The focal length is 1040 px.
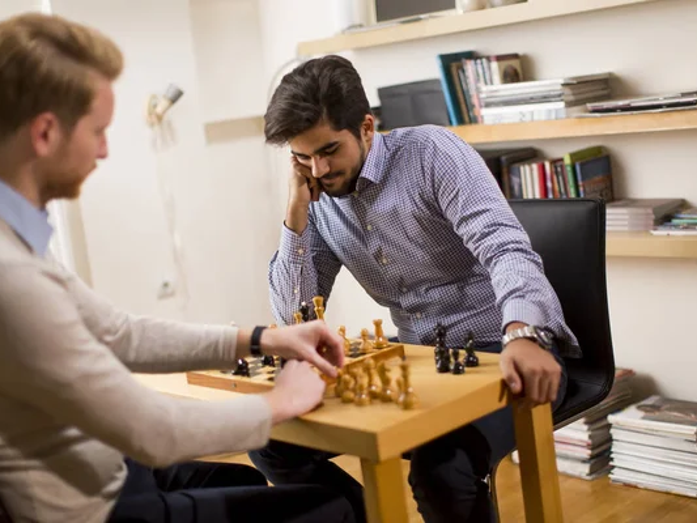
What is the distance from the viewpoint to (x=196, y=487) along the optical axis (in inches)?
74.9

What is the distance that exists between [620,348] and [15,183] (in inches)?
95.4

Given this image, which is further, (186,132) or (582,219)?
(186,132)

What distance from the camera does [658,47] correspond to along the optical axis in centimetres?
312

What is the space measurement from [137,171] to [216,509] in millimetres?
2510

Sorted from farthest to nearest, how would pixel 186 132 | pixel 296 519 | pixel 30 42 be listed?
pixel 186 132, pixel 296 519, pixel 30 42

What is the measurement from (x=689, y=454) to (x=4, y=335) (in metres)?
2.23

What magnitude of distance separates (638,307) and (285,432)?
1.91 m

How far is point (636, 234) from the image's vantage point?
3094 millimetres

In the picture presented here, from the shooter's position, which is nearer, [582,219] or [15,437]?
[15,437]

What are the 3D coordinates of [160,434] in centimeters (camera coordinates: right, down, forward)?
(-26, 24, 141)

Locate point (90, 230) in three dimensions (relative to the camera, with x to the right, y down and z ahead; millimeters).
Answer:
(-960, -115, 3866)

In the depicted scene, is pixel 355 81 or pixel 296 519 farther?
pixel 355 81

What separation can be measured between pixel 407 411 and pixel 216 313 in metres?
2.74

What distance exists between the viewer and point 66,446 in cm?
147

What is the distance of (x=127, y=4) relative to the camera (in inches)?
155

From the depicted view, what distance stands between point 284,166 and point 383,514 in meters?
2.89

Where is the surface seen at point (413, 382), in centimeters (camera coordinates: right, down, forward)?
(11, 21, 180)

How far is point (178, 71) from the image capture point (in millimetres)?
4067

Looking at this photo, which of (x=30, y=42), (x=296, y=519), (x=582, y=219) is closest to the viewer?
(x=30, y=42)

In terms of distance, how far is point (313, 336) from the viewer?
1787 mm

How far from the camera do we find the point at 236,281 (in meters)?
4.35

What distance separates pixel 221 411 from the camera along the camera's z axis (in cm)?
150
